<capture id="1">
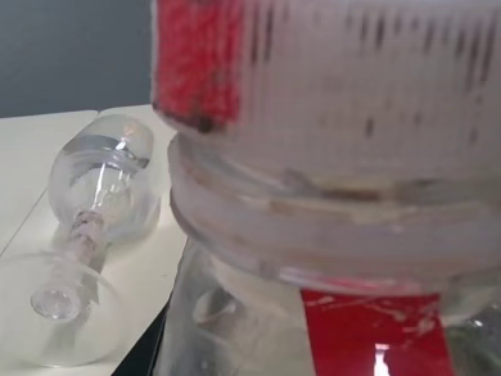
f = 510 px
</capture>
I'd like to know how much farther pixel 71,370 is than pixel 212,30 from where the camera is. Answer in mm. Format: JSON {"estimate_mm": 180}
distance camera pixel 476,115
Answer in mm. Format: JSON {"estimate_mm": 63}
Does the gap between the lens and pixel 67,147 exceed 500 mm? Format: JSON {"estimate": false}
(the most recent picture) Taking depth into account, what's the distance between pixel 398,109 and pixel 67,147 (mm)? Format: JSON {"estimate_mm": 354}
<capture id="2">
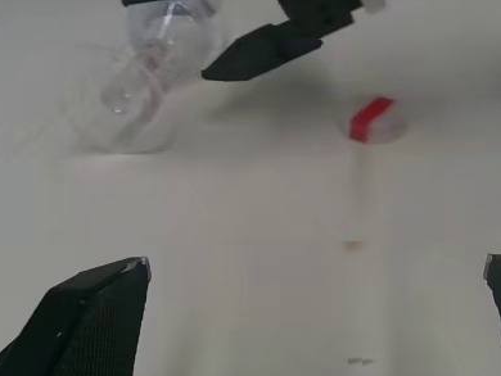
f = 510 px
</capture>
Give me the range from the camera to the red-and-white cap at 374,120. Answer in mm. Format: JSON {"estimate_mm": 301}
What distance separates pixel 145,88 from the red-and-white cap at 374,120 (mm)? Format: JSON {"estimate_mm": 161}
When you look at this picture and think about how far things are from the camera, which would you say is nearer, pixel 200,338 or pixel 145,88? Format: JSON {"estimate": "pixel 200,338"}
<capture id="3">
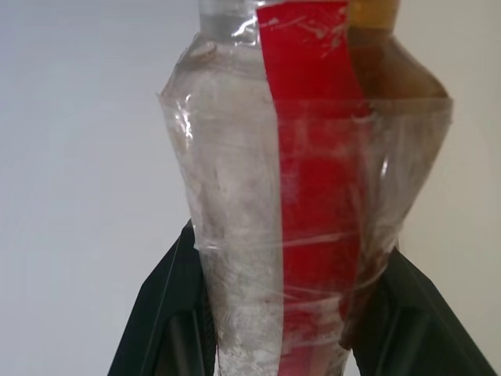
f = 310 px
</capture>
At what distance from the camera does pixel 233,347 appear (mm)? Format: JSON {"estimate_mm": 72}
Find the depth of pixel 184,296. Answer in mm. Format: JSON {"estimate_mm": 63}
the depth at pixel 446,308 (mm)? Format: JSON {"estimate_mm": 69}
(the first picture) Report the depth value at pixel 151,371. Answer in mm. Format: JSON {"estimate_mm": 69}
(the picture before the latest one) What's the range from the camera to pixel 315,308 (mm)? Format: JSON {"estimate_mm": 202}
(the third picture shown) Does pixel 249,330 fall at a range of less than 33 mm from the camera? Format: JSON {"estimate": false}
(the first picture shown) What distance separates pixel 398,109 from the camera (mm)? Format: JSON {"estimate_mm": 64}
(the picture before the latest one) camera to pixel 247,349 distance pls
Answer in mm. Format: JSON {"estimate_mm": 190}
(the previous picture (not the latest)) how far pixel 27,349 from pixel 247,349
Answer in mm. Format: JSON {"estimate_mm": 133}
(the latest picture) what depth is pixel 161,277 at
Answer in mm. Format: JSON {"estimate_mm": 68}
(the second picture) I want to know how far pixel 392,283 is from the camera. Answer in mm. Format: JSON {"estimate_mm": 207}
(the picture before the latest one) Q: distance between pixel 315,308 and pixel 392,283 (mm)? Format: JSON {"estimate_mm": 34}
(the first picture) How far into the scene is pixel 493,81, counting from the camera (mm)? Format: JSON {"estimate_mm": 60}
